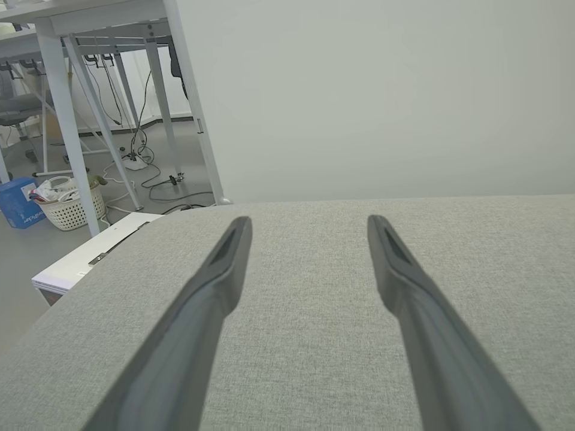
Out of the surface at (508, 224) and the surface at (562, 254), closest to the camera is the surface at (562, 254).
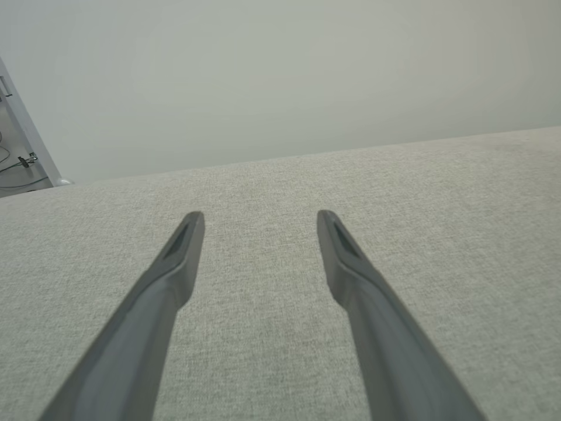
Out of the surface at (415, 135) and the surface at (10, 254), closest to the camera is the surface at (10, 254).
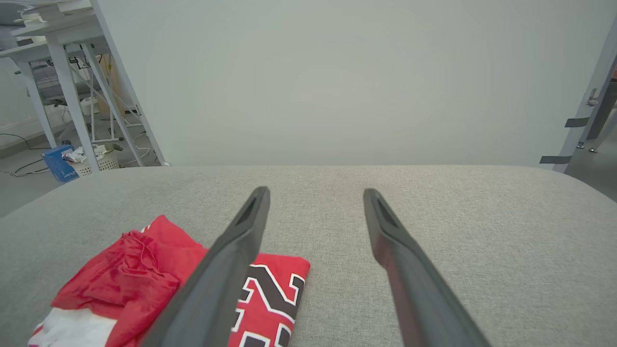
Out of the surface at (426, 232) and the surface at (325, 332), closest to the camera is the surface at (325, 332).
